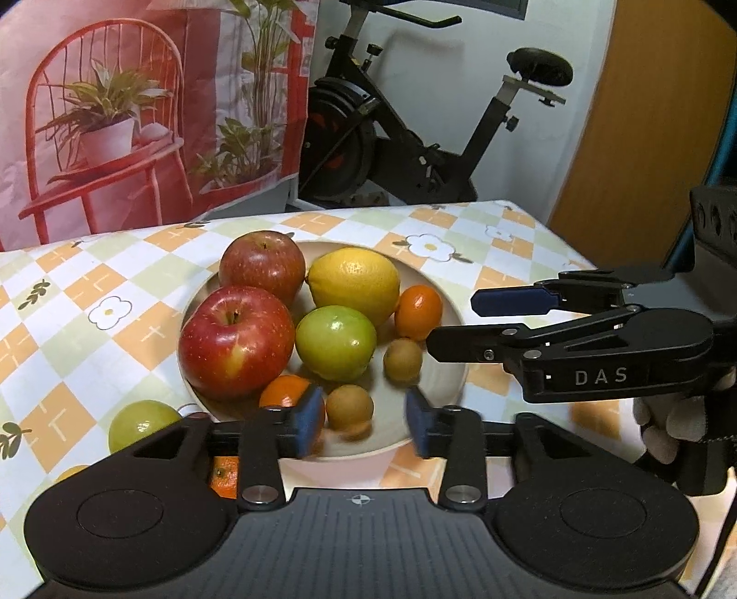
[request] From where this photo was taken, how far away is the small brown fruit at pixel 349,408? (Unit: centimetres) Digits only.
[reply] 17.8
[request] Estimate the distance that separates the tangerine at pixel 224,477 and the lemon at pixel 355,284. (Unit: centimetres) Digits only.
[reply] 13.8
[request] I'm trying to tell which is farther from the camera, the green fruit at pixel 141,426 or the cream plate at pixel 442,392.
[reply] cream plate
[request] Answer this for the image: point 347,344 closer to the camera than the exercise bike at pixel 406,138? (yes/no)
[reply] Yes.
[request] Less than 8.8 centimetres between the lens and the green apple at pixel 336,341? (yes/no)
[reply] No.
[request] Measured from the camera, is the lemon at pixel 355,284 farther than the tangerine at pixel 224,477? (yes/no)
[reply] Yes.
